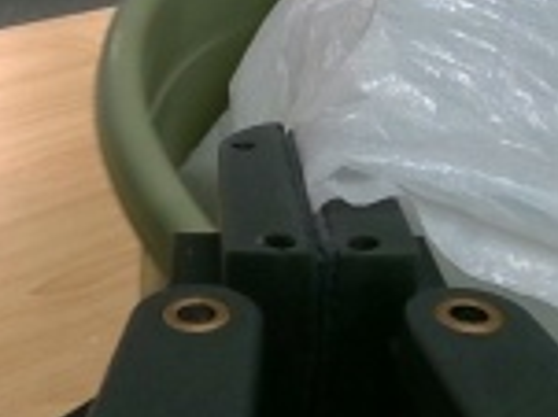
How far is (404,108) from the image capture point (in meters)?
0.127

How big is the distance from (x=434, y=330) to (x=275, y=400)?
22mm

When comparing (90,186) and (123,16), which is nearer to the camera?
(123,16)

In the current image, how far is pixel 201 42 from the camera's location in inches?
8.88

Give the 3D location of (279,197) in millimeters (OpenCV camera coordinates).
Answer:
(0, -1, 98)

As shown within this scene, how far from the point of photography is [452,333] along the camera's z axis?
0.075 metres

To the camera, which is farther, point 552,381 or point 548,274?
point 548,274

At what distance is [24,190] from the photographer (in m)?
0.410

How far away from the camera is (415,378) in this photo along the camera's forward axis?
0.246 feet

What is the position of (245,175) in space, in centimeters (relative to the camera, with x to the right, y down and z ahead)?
(-0.5, -0.4, 10.5)

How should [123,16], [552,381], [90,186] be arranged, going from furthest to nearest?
[90,186]
[123,16]
[552,381]

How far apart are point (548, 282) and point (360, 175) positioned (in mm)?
30

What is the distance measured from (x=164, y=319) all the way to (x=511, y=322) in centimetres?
3.3

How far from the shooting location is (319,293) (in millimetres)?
87

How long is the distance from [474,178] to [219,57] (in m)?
0.133

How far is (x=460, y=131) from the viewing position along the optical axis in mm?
127

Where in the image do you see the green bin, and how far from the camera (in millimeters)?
(171, 90), 217 millimeters

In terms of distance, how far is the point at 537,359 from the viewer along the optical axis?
0.071 m
